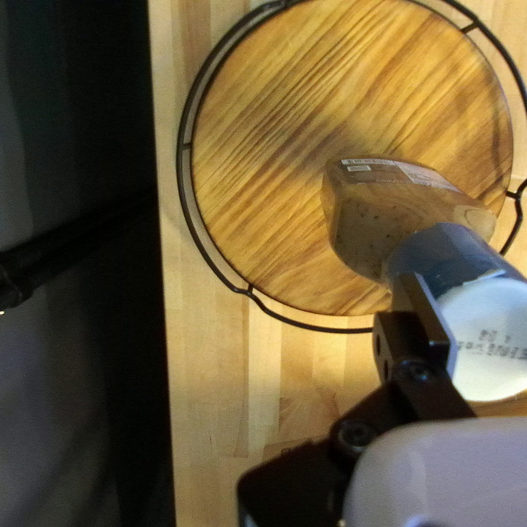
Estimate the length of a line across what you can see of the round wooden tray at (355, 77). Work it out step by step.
Actual span ~ 22.8 cm
Opposite edges: (221, 253), (469, 39)
Span in the image = sqrt((469 - 221)**2 + (253 - 39)**2) = 328 px
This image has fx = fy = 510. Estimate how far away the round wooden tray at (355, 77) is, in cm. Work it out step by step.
Distance from the camera = focal length * actual span / span in the image = 510 * 22.8 / 328 = 35.5 cm
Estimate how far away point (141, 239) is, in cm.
80.7
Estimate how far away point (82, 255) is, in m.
0.60
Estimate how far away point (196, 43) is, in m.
0.37
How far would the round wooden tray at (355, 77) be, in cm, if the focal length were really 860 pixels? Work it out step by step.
Distance from the camera = focal length * actual span / span in the image = 860 * 22.8 / 328 = 59.8 cm
